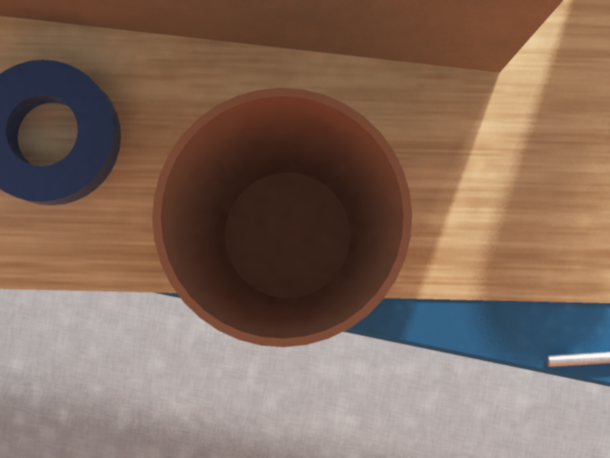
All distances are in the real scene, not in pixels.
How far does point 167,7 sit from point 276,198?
99 mm

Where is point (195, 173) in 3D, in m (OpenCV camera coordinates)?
(-0.042, -0.021, 0.384)

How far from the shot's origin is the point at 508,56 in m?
0.44

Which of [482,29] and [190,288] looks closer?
[190,288]

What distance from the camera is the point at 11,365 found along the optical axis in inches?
45.96

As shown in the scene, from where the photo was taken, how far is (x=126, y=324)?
1170 mm

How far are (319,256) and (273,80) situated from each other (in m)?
0.09

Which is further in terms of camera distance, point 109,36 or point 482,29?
point 109,36

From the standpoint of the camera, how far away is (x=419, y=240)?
0.47 metres

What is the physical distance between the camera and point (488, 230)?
1.530 ft

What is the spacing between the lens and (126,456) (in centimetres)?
116.1

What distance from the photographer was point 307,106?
36.3cm

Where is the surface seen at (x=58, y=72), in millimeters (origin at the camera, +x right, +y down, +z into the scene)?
(-110, -70, 452)

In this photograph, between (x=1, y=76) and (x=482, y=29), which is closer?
(x=482, y=29)

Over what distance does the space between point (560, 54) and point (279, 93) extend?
0.18 m

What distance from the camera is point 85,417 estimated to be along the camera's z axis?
45.81 inches

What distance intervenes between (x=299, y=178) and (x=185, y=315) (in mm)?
731

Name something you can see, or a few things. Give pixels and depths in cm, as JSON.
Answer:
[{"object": "cup", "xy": [282, 217], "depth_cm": 46.3}]
